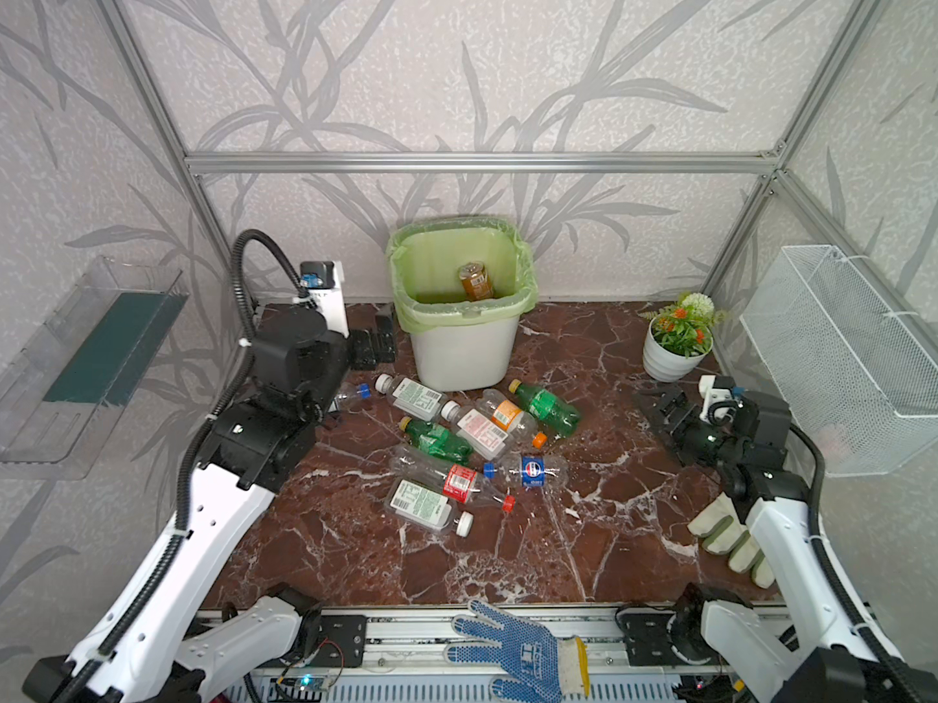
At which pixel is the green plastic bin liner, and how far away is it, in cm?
(425, 261), 102.4 cm
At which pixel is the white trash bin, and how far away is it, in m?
(462, 357), 1.011 m
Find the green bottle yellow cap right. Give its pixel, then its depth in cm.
(557, 417), 96.2 cm
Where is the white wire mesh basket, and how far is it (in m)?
(857, 402), 0.791 m
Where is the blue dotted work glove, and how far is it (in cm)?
(539, 666), 72.5 cm
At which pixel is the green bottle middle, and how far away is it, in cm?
(435, 441), 93.9 cm
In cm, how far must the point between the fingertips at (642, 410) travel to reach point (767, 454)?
22.0
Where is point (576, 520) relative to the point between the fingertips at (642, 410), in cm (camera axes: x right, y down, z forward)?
-9.7, 21.2, 6.1
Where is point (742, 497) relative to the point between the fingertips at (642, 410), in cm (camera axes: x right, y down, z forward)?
3.4, 7.5, -23.0
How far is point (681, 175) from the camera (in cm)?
102.9
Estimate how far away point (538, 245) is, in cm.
116.4
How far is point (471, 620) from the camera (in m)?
0.77
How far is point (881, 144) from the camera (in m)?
0.77
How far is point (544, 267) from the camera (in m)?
1.21
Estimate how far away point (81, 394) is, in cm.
65.4
